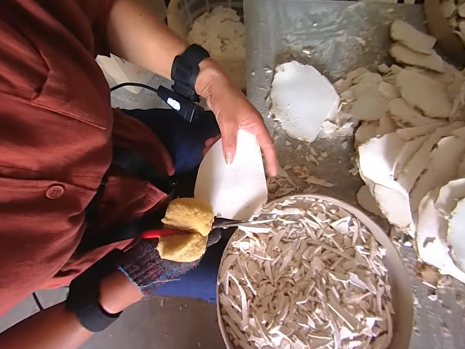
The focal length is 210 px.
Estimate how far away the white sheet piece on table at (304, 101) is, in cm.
44.6
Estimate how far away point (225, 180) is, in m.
0.304
